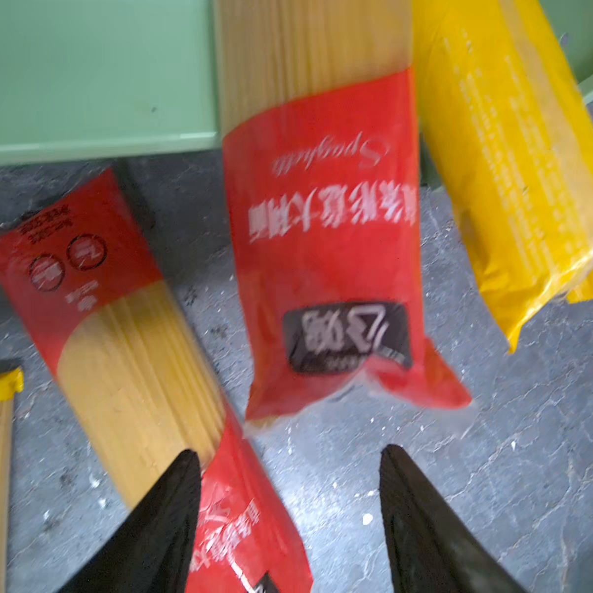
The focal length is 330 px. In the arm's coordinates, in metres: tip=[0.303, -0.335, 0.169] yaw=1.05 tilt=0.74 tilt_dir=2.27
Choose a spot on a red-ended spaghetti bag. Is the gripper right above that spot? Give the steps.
Red-ended spaghetti bag: at (324, 231)
Spot straight below the gripper: (232, 410)
Gap right in the picture ≈ 0.006 m
Gap up in the picture ≈ 0.064 m
Picture right, in the arm's axes = (cos(yaw), sin(yaw)) = (cos(1.05), sin(1.05)) = (0.498, 0.867)
Picture up, in the arm's axes = (-sin(yaw), cos(yaw)) = (-0.867, 0.498)
Move = gap right * picture right + gap up * picture up = 0.006 * (0.498, 0.867) + 0.064 * (-0.867, 0.498) = (-0.053, 0.037) m
New position = tip + move = (0.303, -0.335) + (-0.053, 0.037) = (0.250, -0.298) m
Distance to move = sqrt((-0.053)^2 + 0.037^2) = 0.065 m
Lined up (within 0.02 m)? 0.065 >= 0.02, so no
